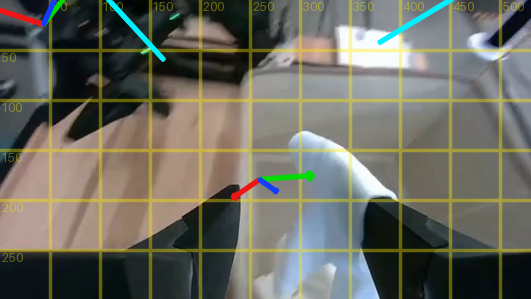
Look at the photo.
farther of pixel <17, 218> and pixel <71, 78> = Pixel <17, 218>
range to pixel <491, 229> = 12.5 inches
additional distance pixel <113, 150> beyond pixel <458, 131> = 3.8 inches
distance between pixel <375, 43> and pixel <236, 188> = 25.2 inches
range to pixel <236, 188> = 4.0 inches
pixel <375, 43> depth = 24.5 inches
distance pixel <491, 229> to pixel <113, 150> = 22.2 inches
